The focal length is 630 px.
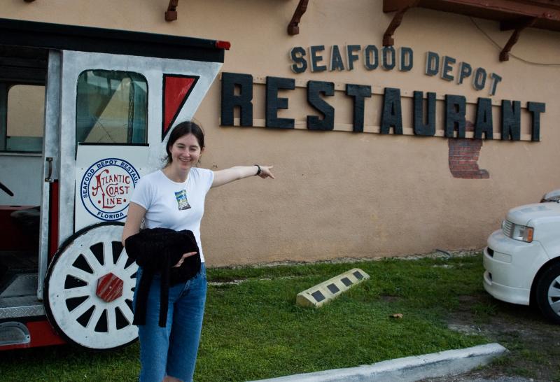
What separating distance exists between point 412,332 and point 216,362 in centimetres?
189

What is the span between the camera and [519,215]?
6.36m

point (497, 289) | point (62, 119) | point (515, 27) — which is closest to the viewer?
point (62, 119)

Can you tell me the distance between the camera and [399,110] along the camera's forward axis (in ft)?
30.7

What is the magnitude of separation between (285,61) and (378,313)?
3.84m

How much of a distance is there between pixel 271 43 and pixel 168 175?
5481mm

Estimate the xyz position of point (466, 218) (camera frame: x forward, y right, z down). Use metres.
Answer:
(10.08, 2.99, 0.44)

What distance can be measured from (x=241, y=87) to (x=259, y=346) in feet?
13.2

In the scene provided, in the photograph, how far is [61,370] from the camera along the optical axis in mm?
4547

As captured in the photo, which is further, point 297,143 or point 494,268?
point 297,143

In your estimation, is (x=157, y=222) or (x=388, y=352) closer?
(x=157, y=222)

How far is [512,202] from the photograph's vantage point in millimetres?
10453

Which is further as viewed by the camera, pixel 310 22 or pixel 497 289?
pixel 310 22

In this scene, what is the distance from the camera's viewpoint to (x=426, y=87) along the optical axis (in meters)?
9.62

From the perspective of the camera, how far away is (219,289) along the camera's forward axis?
23.2 ft

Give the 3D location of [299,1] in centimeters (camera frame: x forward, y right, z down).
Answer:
(853, 26, -258)

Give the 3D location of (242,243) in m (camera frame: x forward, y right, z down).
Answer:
(8.41, -0.50, 0.71)

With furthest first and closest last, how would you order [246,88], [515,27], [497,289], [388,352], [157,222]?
[515,27] > [246,88] > [497,289] > [388,352] > [157,222]

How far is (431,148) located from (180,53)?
6.03 m

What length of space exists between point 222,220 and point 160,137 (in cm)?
381

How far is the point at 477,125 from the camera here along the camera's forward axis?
32.9 feet

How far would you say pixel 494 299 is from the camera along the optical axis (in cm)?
701

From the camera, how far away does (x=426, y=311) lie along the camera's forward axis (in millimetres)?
6469
